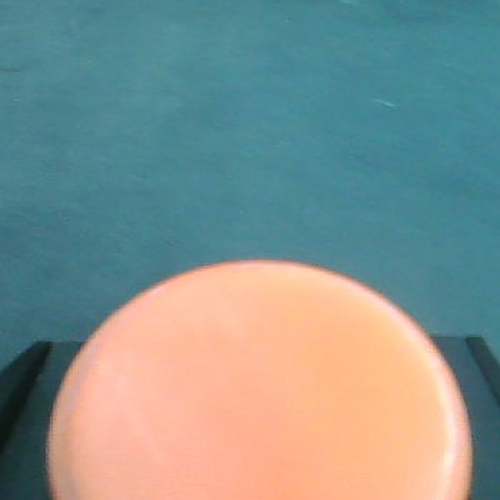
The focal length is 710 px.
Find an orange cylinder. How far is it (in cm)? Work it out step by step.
Position in the image: (257, 412)
Endpoints: (55, 410), (465, 410)
Apparent size = 465 - 55 = 410 px
Actual size ~ 5.0 cm
Depth = focal length * actual size / apparent size = 710 * 5.0 / 410 = 8.7 cm
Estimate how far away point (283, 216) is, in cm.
41.7
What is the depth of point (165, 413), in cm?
8.5
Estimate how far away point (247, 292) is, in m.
0.100
